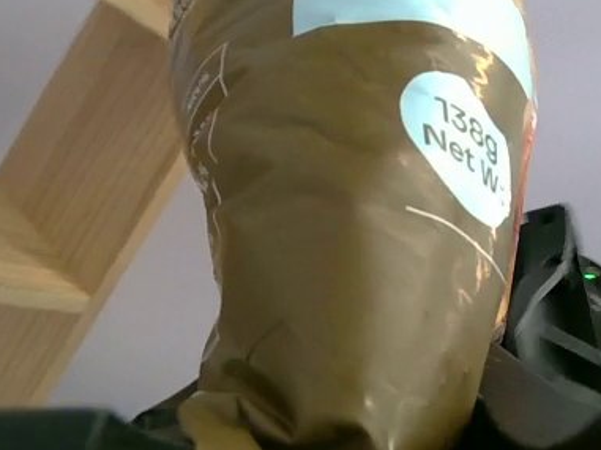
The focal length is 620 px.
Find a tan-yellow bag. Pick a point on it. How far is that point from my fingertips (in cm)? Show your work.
Where the fingertips would meet: at (382, 308), depth ≈ 14.9 cm
Tan-yellow bag: at (350, 57), depth ≈ 9.2 cm
Ahead = object depth - fingertip depth = 9.2 - 14.9 = -5.7 cm
Right of the fingertips ≈ -0.4 cm
Down from the fingertips ≈ -4.5 cm
Straight-line distance = √(ahead² + right² + down²) = √((-5.7)² + (-0.4)² + (-4.5)²) = 7.3 cm
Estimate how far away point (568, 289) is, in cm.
26.1
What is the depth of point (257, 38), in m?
0.10
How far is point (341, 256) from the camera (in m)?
0.08
